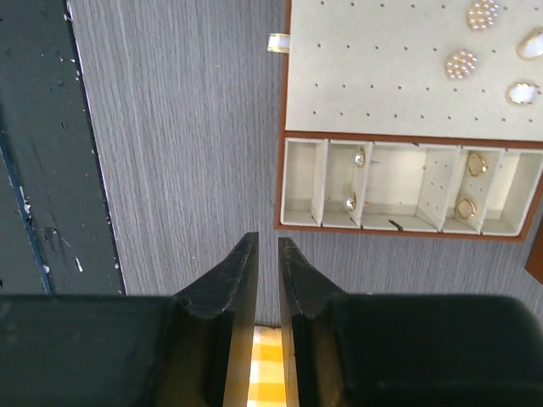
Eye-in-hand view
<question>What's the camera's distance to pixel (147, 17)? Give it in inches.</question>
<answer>The z-distance from the camera to pixel (147, 17) is 7.3 inches.</answer>
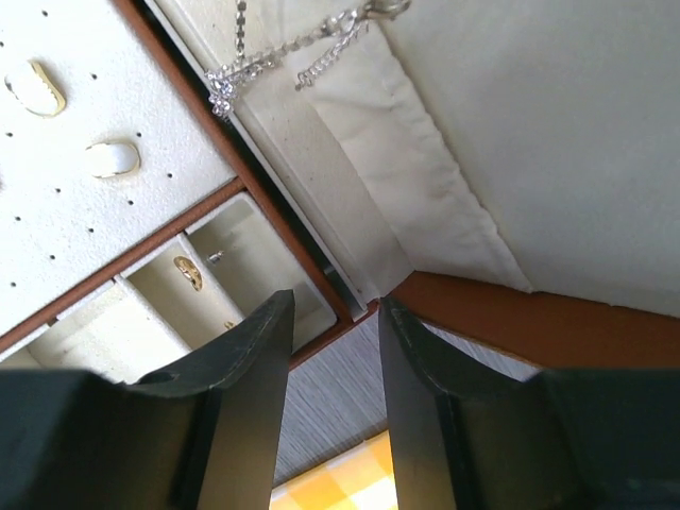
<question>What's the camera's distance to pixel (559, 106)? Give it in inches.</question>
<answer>The z-distance from the camera to pixel (559, 106) is 2.8 inches.</answer>
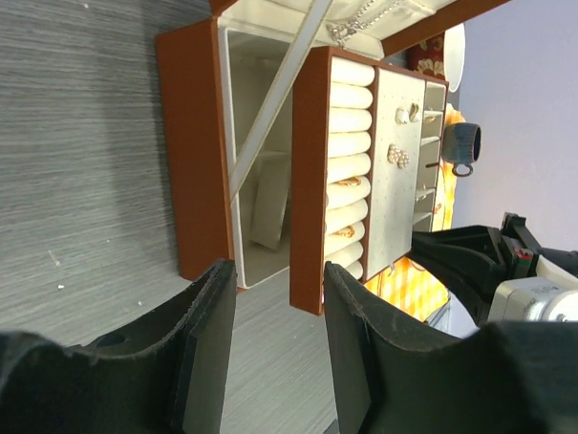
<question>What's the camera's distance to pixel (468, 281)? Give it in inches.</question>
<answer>The z-distance from the camera to pixel (468, 281) is 11.7 inches.</answer>
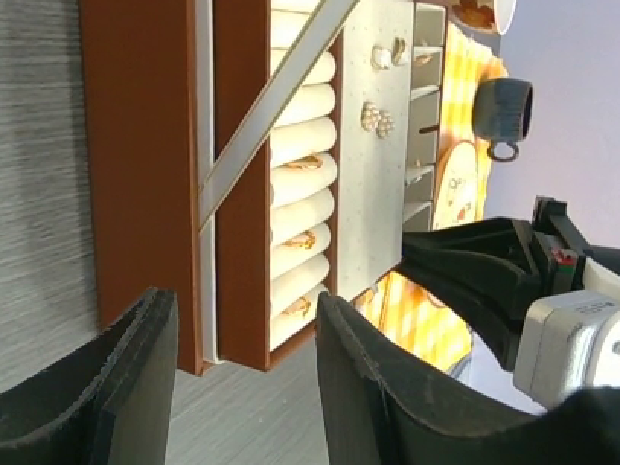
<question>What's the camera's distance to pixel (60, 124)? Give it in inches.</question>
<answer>The z-distance from the camera to pixel (60, 124) is 9.2 inches.</answer>
